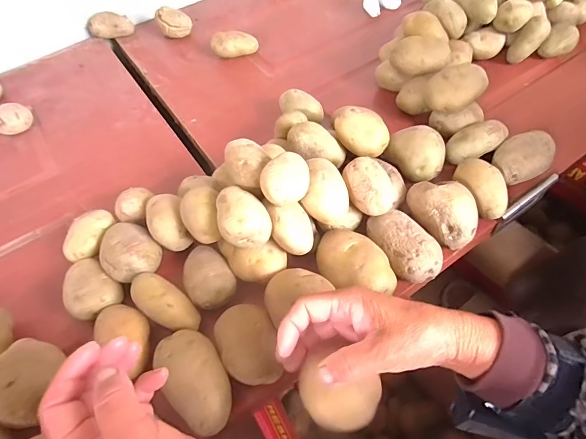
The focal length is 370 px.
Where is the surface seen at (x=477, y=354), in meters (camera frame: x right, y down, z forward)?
(0.127, 0.093, 0.252)

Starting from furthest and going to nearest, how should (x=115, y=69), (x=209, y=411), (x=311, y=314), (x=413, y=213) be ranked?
(x=115, y=69)
(x=413, y=213)
(x=209, y=411)
(x=311, y=314)

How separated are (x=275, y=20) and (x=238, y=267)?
0.57m

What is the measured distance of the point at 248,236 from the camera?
0.36m

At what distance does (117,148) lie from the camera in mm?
573

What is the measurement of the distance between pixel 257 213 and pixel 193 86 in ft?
1.30

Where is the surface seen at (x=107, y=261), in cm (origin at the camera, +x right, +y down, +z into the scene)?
(-19.6, 4.4, 40.6)

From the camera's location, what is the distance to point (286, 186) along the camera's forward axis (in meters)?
0.38

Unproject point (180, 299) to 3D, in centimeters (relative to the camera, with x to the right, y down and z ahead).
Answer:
(-11.3, 8.0, 38.2)

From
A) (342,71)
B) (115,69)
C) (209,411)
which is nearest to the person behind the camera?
(209,411)

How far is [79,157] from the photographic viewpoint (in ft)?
1.89

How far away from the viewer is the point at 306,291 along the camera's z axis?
1.125 feet

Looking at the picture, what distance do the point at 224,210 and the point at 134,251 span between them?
0.12m

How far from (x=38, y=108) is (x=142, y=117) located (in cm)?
19.6

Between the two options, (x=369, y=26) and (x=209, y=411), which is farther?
(x=369, y=26)

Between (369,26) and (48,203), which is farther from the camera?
(369,26)

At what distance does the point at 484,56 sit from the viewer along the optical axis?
605mm

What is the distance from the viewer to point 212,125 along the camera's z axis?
1.948 ft

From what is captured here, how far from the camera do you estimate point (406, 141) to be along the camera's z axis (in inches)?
17.98

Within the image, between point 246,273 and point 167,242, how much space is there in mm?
98

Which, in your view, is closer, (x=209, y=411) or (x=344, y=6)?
(x=209, y=411)

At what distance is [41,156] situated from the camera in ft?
1.93

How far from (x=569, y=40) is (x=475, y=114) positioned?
24.7 centimetres
